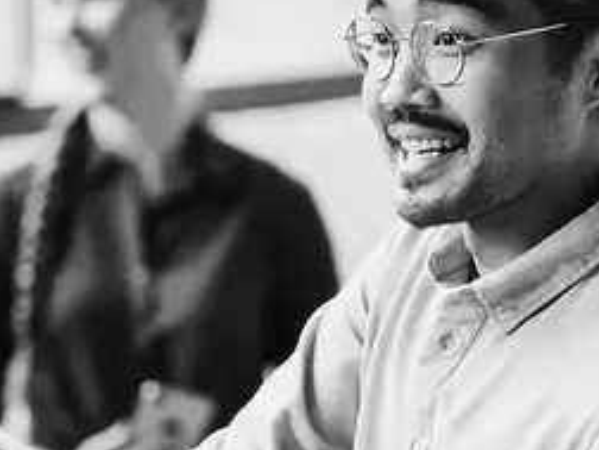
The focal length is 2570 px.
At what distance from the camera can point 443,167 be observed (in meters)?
1.64

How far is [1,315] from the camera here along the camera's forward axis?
301cm

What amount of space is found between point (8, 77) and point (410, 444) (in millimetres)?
2451

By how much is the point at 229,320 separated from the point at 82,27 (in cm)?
41

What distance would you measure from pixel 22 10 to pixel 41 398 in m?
1.14

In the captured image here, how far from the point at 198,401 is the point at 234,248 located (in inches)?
7.1

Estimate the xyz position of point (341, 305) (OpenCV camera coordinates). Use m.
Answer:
(0.03, 0.06, 1.82)

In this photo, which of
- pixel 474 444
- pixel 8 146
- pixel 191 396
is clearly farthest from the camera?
pixel 8 146

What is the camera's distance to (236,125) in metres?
4.48

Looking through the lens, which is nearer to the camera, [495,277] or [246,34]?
[495,277]

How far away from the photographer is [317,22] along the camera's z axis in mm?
4684

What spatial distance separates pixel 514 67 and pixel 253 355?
1.38 m

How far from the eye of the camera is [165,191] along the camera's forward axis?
301 centimetres

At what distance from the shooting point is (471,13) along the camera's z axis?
5.33 ft

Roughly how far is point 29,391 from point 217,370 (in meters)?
0.23

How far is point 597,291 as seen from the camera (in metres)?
1.62

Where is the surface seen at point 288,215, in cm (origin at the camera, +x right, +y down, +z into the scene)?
(-1, -1, 298)

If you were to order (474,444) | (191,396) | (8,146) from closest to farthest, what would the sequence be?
1. (474,444)
2. (191,396)
3. (8,146)

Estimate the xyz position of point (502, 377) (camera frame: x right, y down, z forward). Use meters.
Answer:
(0.13, 0.10, 1.63)

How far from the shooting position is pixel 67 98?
4.10 m

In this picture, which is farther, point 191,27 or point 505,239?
point 191,27

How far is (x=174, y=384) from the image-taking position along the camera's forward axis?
9.76ft

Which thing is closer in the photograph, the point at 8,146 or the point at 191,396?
the point at 191,396
